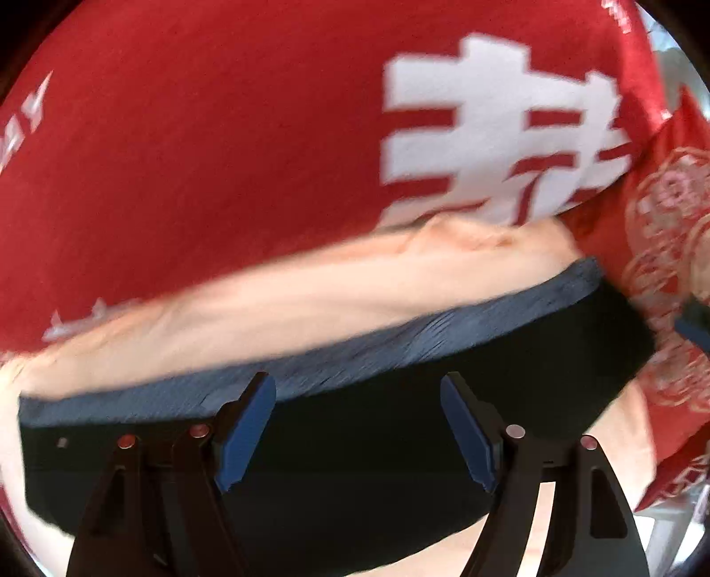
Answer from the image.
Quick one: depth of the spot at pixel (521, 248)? About 27.5cm.
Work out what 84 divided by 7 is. 84 divided by 7 is 12.
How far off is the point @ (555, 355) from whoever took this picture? Around 22.0cm.
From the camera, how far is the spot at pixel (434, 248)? Depth: 25.1cm.
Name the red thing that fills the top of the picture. It is a red piece of fabric, possibly a pillow or cushion, with white printed markings.
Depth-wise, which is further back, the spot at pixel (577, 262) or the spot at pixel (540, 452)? The spot at pixel (577, 262) is further.
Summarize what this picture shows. Two dark grippers with blue pads are positioned over a folded black cloth item with a grey-blue band, which lies on peach fabric in front of red fabric with white markings.
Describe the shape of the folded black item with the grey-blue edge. It is long and roughly rectangular, slanting upward to a rounded right end.
